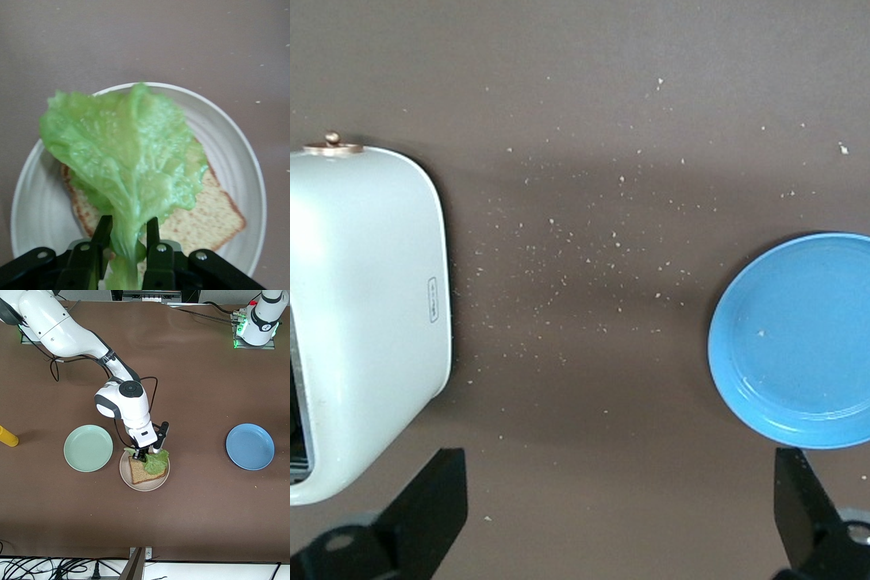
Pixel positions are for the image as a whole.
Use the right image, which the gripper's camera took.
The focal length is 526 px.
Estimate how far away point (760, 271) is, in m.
0.43
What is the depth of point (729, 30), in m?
0.39
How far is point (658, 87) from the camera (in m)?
0.41
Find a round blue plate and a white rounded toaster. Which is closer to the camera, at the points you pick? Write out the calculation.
Round blue plate: pixel (830, 339), depth: about 45.4 cm
White rounded toaster: pixel (347, 323), depth: about 31.6 cm
Comparison: 31.6 < 45.4
Answer: white rounded toaster
